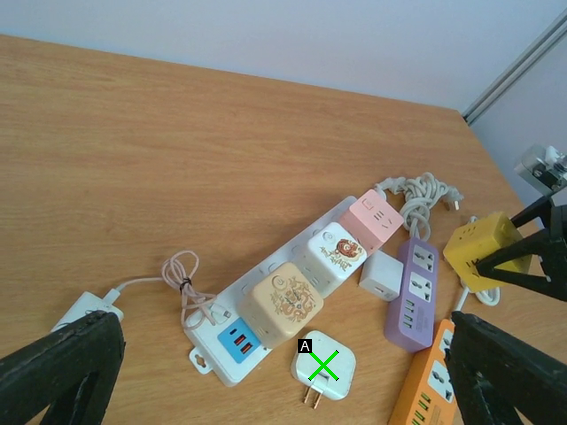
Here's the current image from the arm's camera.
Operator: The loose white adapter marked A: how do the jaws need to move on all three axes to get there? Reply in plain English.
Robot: Estimate: 1.7 in to the right, 9.4 in down and 7.5 in forward.
